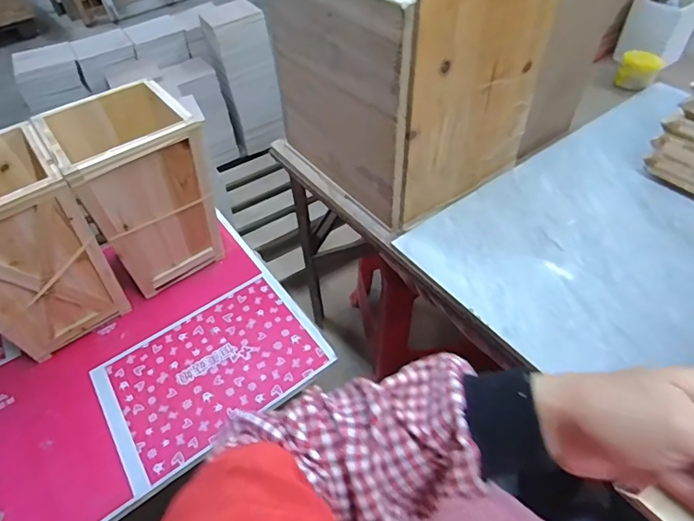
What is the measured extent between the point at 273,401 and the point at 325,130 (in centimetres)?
50.4

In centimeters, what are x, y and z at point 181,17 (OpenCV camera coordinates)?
(-63.7, -93.4, 165.3)

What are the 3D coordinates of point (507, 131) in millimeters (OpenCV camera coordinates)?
(275, -225, 781)

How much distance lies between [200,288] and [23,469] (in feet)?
1.47

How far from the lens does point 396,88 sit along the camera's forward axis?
578mm

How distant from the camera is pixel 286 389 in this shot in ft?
2.89

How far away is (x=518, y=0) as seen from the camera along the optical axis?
0.60 meters

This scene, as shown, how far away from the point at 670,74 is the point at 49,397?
5.330 ft

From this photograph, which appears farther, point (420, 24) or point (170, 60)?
point (170, 60)

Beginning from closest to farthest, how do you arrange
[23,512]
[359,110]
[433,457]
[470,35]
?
[433,457]
[470,35]
[359,110]
[23,512]

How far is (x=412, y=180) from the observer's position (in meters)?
0.70

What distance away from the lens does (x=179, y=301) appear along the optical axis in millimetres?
1029

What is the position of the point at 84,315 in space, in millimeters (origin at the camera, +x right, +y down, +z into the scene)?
(-545, 111, 934)

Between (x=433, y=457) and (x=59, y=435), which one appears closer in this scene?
(x=433, y=457)

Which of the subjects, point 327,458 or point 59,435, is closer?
point 327,458

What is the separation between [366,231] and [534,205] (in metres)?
0.29

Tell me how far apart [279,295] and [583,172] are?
652mm

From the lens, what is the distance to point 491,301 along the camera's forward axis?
2.162 feet

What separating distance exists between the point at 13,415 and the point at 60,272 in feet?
0.96

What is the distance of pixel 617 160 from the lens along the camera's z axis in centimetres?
85.4

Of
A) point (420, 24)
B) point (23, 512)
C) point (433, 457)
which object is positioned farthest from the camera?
point (23, 512)

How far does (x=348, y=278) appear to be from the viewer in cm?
154.5

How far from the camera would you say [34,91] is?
150.4 cm
